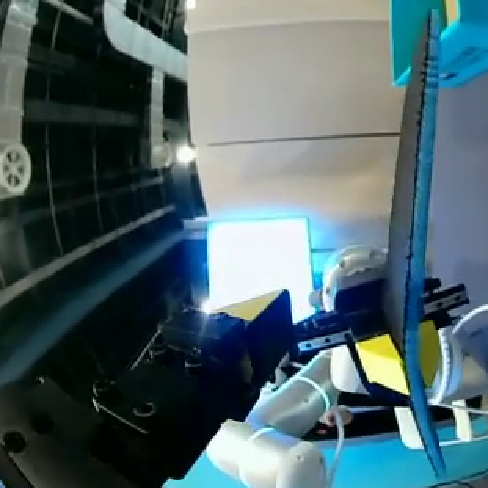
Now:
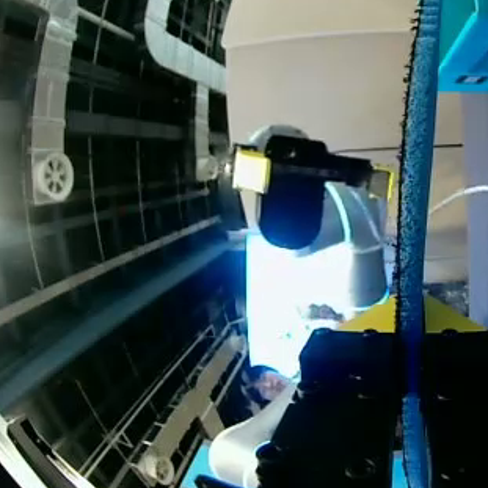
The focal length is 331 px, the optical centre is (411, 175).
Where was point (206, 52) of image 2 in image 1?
[162, 36]
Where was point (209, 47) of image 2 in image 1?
[165, 31]
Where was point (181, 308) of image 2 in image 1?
[140, 300]
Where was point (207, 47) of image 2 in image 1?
[164, 31]
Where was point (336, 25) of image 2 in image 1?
[299, 13]
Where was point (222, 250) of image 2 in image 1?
[178, 239]
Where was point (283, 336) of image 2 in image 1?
hidden
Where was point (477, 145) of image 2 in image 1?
[441, 136]
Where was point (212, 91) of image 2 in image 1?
[168, 76]
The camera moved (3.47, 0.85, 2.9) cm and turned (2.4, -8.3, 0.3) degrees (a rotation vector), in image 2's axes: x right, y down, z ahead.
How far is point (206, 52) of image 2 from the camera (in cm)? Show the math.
In image 1: (162, 36)
Lens distortion: too large to triangulate
Depth by eye ≈ 454.1 cm
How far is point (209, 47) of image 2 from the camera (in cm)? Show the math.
In image 1: (165, 31)
Lens distortion: too large to triangulate
Depth by eye ≈ 459.0 cm
